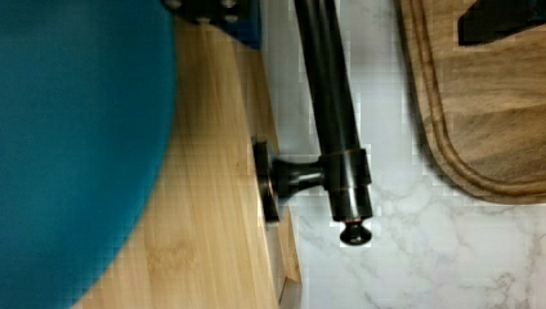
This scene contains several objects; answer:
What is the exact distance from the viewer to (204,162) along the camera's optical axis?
169 millimetres

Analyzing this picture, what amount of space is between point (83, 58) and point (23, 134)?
42 millimetres

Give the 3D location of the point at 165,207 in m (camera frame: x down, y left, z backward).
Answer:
(0.025, 0.049, -0.170)

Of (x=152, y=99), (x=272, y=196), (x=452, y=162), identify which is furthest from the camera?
(x=452, y=162)

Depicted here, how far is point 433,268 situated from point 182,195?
7.88 inches

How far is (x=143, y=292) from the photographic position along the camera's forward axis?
0.557 ft

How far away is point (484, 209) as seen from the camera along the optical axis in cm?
28.1

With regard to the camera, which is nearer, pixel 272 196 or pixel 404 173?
pixel 272 196

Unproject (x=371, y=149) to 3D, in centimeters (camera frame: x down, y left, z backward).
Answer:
(0.0, -6.8, -29.1)

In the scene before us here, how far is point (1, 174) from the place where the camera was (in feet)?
0.562

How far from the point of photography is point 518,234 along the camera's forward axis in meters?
0.279

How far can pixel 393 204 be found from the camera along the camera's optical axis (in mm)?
288

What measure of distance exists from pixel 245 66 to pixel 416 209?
0.547 feet

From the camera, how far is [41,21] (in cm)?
16.6

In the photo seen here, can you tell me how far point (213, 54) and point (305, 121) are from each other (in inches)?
5.34

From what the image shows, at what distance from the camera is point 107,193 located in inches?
6.19

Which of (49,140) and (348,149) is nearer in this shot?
(49,140)

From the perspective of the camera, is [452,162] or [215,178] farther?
[452,162]

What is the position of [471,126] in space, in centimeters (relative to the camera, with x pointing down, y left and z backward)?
(-1.6, -13.0, -26.9)

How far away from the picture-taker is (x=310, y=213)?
0.295 metres

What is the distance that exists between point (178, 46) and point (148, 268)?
96 mm

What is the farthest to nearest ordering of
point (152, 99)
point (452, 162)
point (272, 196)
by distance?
1. point (452, 162)
2. point (272, 196)
3. point (152, 99)
